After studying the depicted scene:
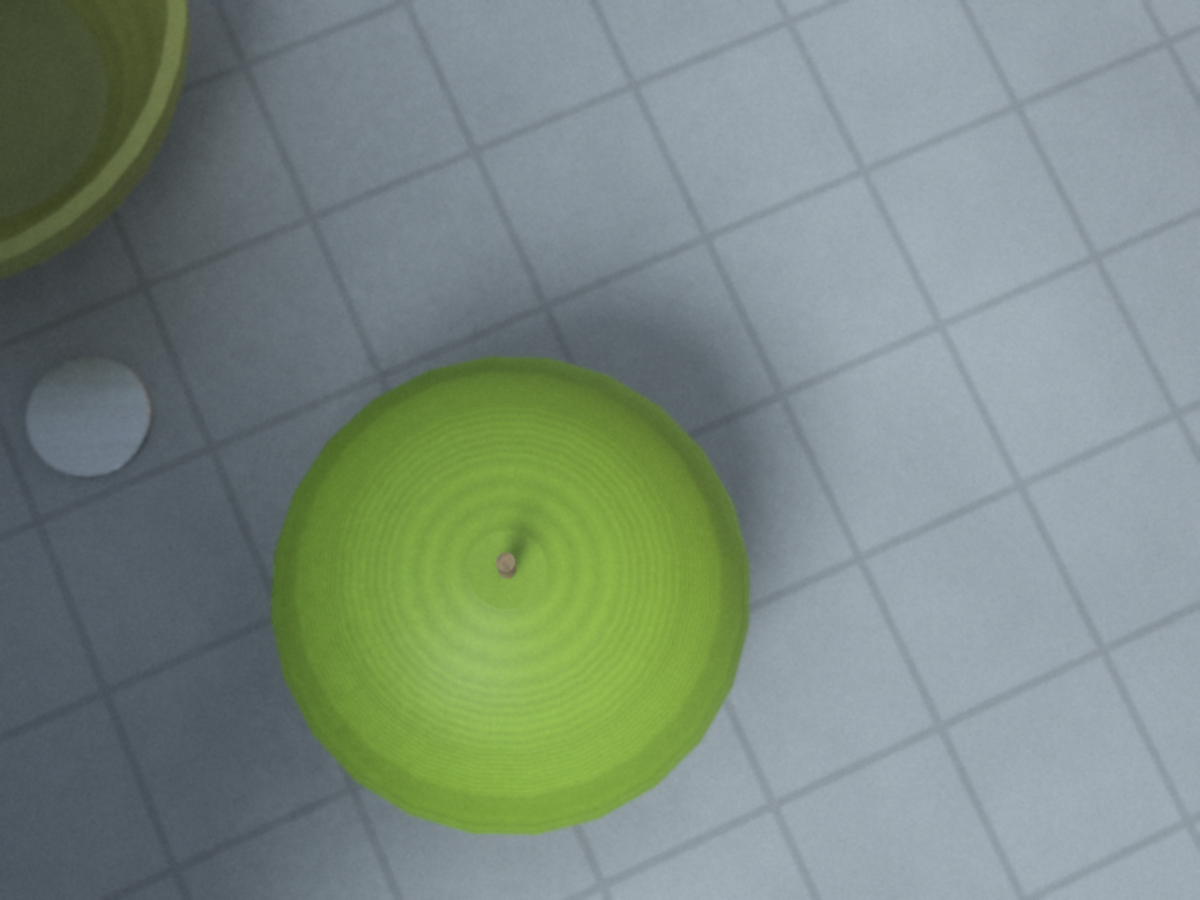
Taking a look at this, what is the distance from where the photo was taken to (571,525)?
0.214 meters

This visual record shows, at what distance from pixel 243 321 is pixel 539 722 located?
4.43 inches

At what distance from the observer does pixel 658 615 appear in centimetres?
21.7

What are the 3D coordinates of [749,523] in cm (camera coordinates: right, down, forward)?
(2.7, 1.4, 28.4)

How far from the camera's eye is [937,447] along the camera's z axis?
28.8cm

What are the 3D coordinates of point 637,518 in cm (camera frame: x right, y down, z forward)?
(0.5, 1.0, 21.8)

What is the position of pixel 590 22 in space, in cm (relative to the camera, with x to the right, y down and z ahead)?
(-0.2, -8.3, 30.0)

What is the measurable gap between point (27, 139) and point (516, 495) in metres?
0.136

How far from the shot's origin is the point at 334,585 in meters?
0.217

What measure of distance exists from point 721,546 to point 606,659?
27 mm

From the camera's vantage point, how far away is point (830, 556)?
0.930 feet

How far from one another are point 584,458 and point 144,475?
0.102 meters

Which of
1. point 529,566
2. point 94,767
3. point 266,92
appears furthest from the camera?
point 266,92

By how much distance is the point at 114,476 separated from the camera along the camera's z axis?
0.923ft

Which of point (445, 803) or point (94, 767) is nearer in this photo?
point (445, 803)

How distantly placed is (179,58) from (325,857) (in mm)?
139

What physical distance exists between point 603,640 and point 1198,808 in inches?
5.16

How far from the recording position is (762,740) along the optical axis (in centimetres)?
27.7

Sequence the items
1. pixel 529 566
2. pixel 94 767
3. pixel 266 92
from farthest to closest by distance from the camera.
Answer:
pixel 266 92 → pixel 94 767 → pixel 529 566

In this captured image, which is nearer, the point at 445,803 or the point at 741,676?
the point at 445,803

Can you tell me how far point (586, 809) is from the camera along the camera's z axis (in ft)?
0.744

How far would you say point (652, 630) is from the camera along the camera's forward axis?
8.51 inches
